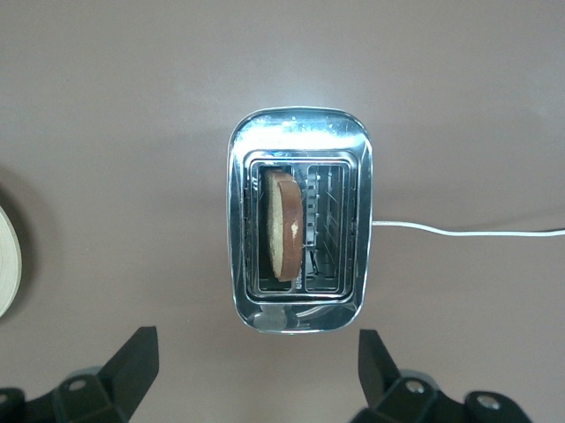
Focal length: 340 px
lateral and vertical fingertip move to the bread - 1.3 cm to the right; 3.5 cm up.
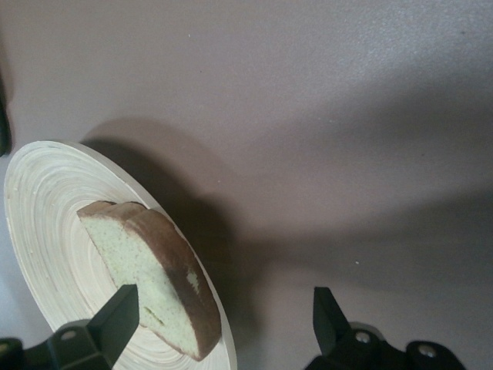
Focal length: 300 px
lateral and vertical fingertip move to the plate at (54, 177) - 16.2 cm to the left; 5.5 cm up.
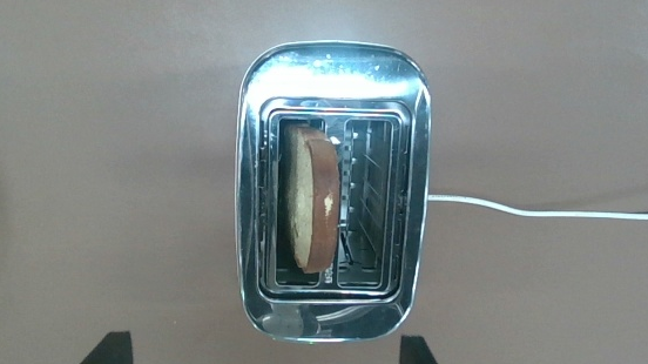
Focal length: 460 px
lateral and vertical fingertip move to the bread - 2.0 cm to the right; 3.8 cm up.
